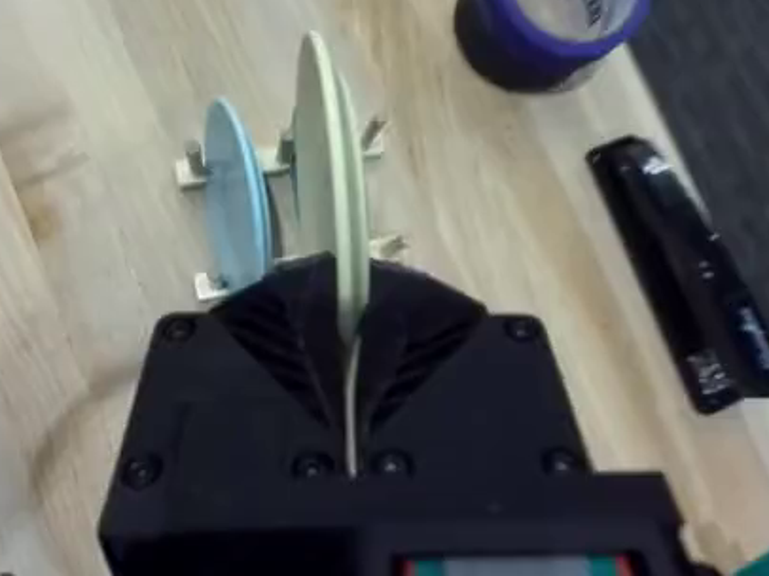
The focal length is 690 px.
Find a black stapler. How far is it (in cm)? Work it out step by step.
Location: (677, 273)
Edge pixels: (633, 137), (745, 398)
Span in the image = √((745 - 633)² + (398 - 137)²) = 284 px
Physical span ≈ 16.9 cm
Depth = focal length · physical span / span in the image = 690 · 16.9 / 284 = 41.1 cm
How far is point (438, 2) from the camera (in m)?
0.465
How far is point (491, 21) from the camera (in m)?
0.409
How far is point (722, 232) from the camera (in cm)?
143.0
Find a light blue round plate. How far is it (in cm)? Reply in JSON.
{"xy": [233, 194], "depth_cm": 34.8}
